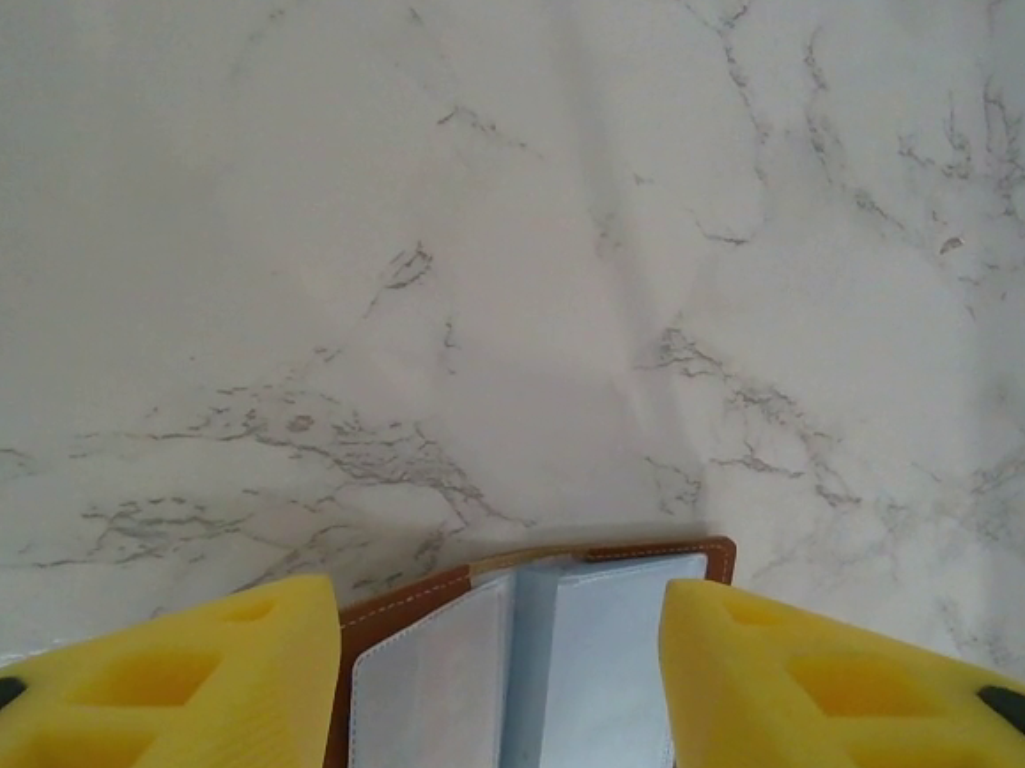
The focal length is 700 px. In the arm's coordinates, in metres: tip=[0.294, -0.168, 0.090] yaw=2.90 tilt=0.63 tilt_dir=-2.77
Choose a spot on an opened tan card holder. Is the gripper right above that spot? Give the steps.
Opened tan card holder: at (531, 668)
Going straight down, the gripper lands at: (330, 473)
Offset right in the image ≈ 0.049 m
Offset up in the image ≈ -0.058 m
Image right, in the arm's axes = (cos(yaw), sin(yaw)) = (cos(2.90), sin(2.90)) = (-0.971, 0.239)
Image up, in the arm's axes = (-sin(yaw), cos(yaw)) = (-0.239, -0.971)
Move = offset right · image right + offset up · image up = 0.049 · (-0.971, 0.239) + (-0.058) · (-0.239, -0.971) = (-0.034, 0.068) m
Goal = tip + move = (0.294, -0.168) + (-0.034, 0.068) = (0.260, -0.100) m
Length of the move = √((-0.034)² + 0.068²) = 0.076 m
Lined up (within 0.02 m)? 0.076 ≥ 0.02, so no
